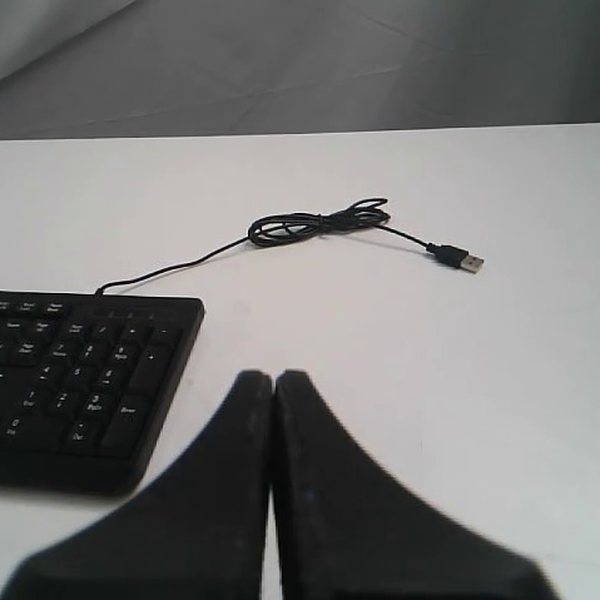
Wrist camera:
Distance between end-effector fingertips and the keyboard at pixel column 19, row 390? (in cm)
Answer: 26.4
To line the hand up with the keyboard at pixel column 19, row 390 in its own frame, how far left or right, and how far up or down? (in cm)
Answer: left by 13.5; down by 10.7
